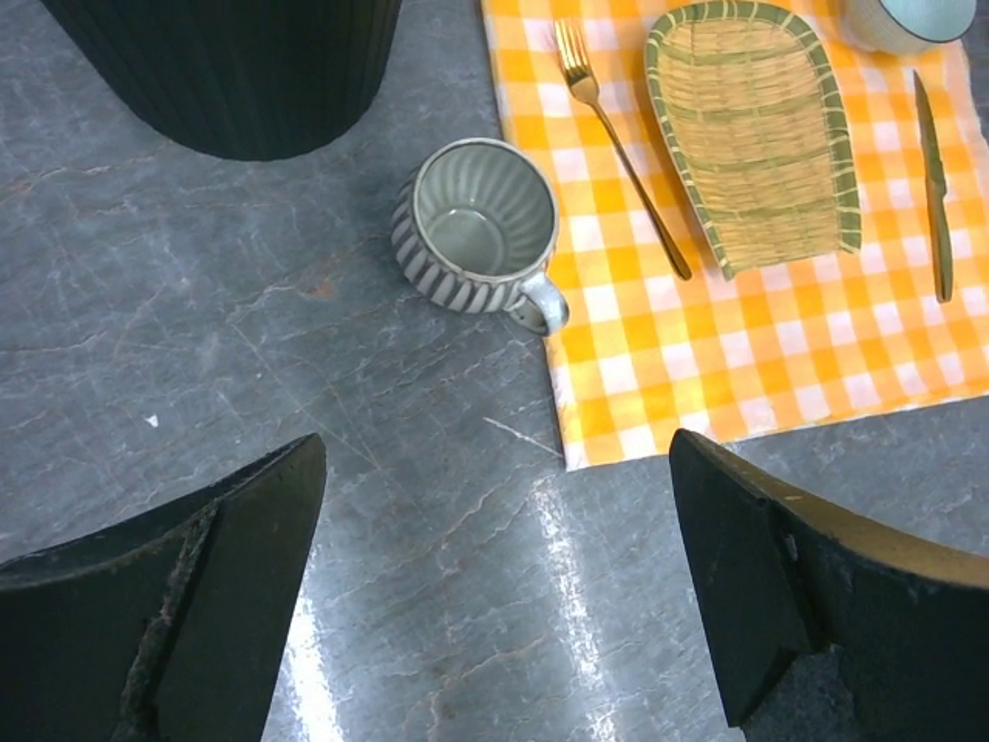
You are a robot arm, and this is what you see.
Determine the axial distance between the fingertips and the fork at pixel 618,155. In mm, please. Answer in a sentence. Measured along the approach axis, the fingertips are short of the fork at pixel 618,155 by 334 millimeters.
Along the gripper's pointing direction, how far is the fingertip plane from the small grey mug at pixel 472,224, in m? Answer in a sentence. The fingertips would draw even with the small grey mug at pixel 472,224 after a forward move of 0.263 meters.
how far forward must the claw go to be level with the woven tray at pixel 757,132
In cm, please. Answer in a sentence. Along the tool axis, the woven tray at pixel 757,132 sits beyond the tool tip by 37.6 centimeters.
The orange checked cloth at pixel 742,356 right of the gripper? Yes
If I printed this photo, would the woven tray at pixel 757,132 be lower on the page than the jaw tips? No.
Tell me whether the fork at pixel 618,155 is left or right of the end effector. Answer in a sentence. The fork at pixel 618,155 lies to the gripper's right.
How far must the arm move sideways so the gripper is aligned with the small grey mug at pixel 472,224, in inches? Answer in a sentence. Relative to the jaws, the side-to-side position of the small grey mug at pixel 472,224 is 0.8 inches left.
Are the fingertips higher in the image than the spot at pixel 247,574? Yes.
